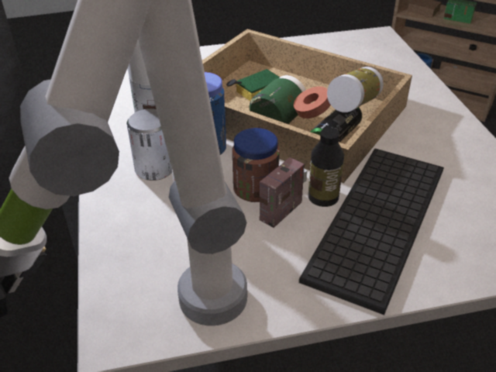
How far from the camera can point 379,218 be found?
36.78 inches

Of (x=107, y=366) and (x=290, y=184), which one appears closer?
(x=107, y=366)

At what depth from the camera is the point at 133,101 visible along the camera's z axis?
1.040 meters

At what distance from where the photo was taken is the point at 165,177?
1.040 meters

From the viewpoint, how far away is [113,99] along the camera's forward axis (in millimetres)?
510

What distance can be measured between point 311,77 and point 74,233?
51.06 inches

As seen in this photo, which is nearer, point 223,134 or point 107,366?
point 107,366

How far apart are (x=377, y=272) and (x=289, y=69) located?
625mm

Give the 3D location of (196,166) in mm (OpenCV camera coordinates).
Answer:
(-57, -22, 635)

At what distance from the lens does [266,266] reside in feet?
2.891

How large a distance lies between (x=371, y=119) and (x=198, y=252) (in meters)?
0.492

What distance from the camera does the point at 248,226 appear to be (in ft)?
3.108

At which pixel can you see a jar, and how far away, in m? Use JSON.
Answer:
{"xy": [253, 161], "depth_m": 0.932}

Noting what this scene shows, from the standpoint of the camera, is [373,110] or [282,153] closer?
[282,153]

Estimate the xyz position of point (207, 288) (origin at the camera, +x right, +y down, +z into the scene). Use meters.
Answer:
(-0.055, 0.138, 0.775)

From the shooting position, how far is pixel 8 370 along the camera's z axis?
92.2 cm

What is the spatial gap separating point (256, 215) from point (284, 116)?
22.8 centimetres

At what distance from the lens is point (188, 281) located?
2.670 ft
